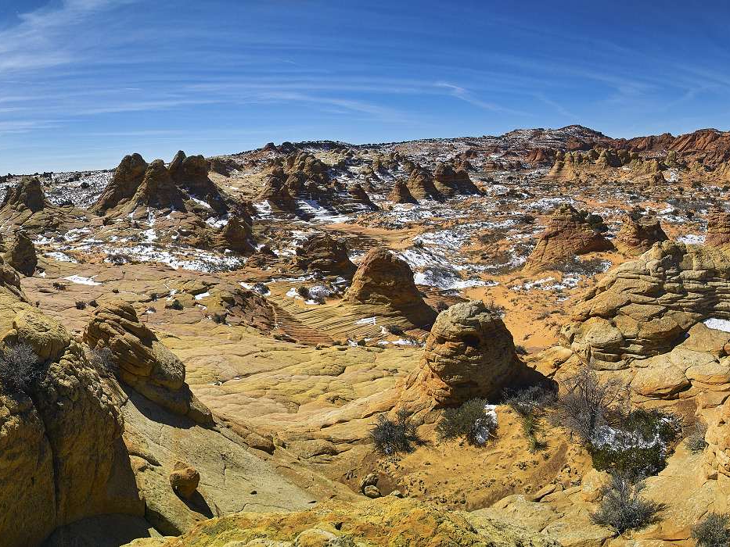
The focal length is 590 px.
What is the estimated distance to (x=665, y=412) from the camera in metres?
12.8

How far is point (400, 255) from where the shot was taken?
41875 millimetres

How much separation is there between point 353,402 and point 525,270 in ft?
85.1

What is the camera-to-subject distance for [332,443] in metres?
14.5

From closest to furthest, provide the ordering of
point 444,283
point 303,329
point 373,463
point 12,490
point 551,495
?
1. point 12,490
2. point 551,495
3. point 373,463
4. point 303,329
5. point 444,283

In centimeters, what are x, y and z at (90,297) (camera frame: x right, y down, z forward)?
(-1134, 104, 2964)

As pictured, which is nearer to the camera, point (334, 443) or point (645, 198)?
point (334, 443)

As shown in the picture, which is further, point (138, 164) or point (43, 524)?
point (138, 164)

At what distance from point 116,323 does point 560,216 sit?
33.5 metres

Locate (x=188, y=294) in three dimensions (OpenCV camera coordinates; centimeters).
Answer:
(-741, 96, 2931)

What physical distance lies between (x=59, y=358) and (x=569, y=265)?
33.8 metres

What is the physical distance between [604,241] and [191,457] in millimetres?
35965

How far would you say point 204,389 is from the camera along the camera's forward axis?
1762cm

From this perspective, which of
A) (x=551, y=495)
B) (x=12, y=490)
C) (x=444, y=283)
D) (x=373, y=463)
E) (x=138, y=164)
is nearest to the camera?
(x=12, y=490)

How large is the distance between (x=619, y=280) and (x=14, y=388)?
15.5m

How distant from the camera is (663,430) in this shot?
39.3 feet

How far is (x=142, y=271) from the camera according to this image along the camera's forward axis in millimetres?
36866

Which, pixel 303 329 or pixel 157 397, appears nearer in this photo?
pixel 157 397

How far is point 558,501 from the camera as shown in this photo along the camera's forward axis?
417 inches

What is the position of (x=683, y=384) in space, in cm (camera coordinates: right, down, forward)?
(791, 280, 1329)

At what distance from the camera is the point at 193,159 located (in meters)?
59.4

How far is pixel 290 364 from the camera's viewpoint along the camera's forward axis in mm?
20251

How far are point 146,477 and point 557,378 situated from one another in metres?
10.6
